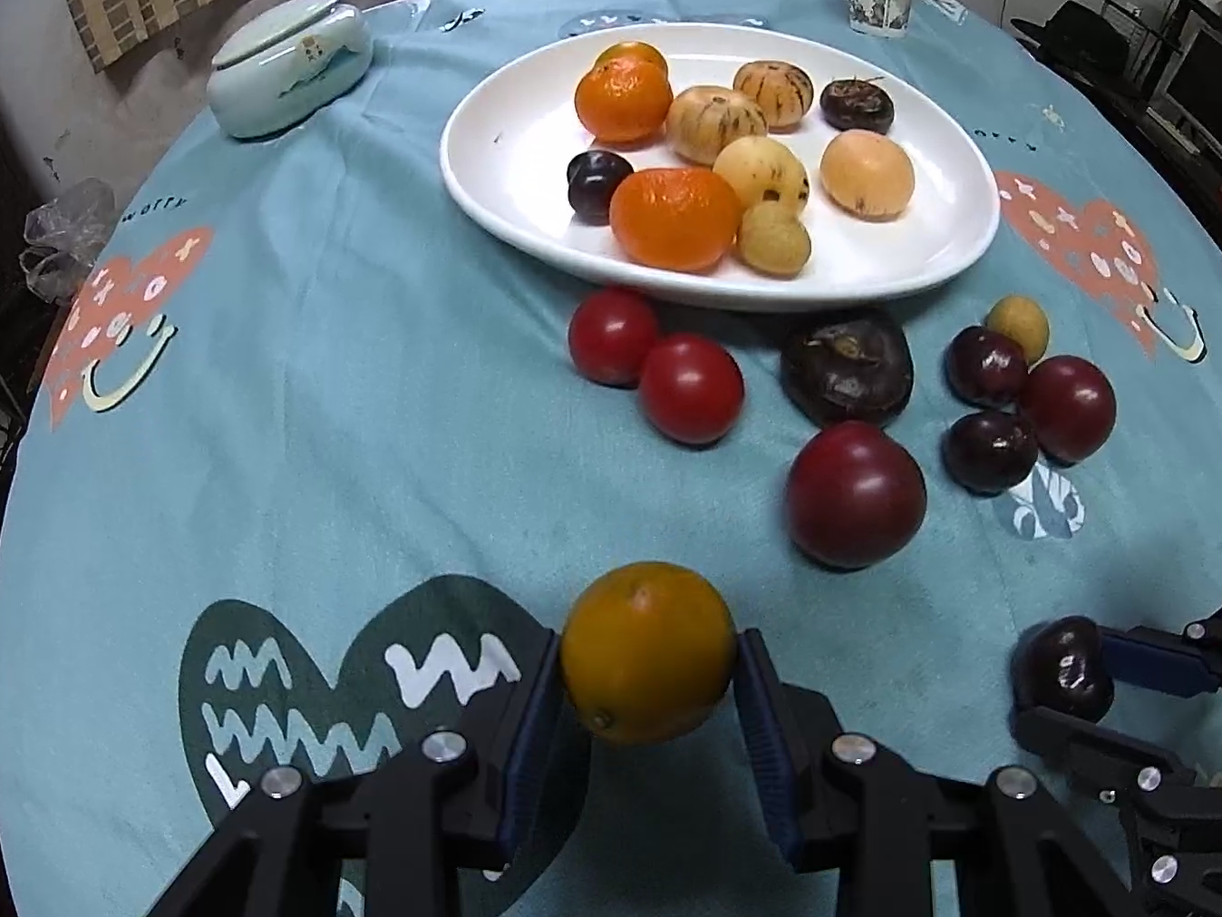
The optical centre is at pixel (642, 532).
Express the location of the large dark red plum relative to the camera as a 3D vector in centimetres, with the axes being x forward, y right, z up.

(13.2, 5.2, 0.1)

